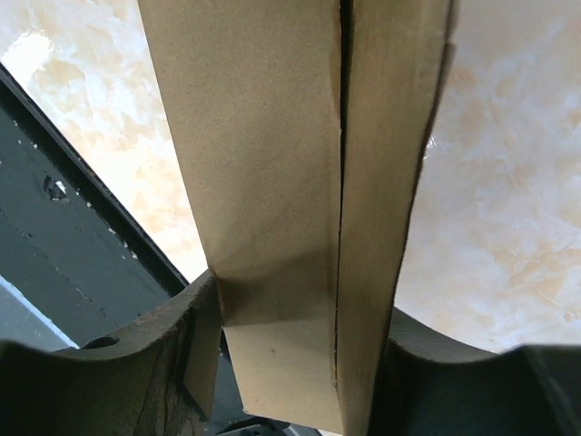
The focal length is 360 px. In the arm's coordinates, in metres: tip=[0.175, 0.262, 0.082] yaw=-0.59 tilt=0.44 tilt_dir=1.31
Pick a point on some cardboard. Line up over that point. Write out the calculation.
Cardboard: pixel (247, 68)
Spot straight below the gripper: (281, 269)
Error right in the picture ~ -0.003 m
Error up in the picture ~ 0.078 m
Picture right, in the arm's axes = (cos(yaw), sin(yaw)) = (cos(-0.59), sin(-0.59)) = (0.831, -0.556)
Picture up, in the arm's axes = (-sin(yaw), cos(yaw)) = (0.556, 0.831)
Move = error right * picture right + error up * picture up = -0.003 * (0.831, -0.556) + 0.078 * (0.556, 0.831) = (0.041, 0.066) m
Goal = tip + move = (0.175, 0.262) + (0.041, 0.066) = (0.216, 0.328) m
Length of the move = sqrt(0.041**2 + 0.066**2) = 0.078 m
Lined up already (within 0.02 m)? 0.078 >= 0.02, so no
